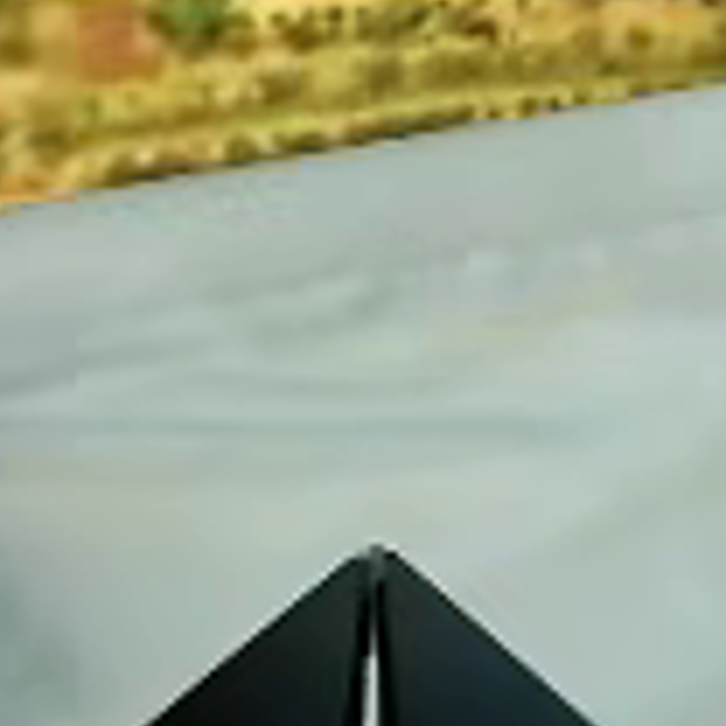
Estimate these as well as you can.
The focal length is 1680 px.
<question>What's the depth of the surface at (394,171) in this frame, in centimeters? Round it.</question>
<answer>35</answer>
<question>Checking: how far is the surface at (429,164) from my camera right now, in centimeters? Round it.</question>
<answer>35</answer>
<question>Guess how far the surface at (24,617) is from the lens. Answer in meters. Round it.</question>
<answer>0.37</answer>
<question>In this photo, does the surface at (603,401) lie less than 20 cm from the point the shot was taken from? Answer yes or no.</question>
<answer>no</answer>
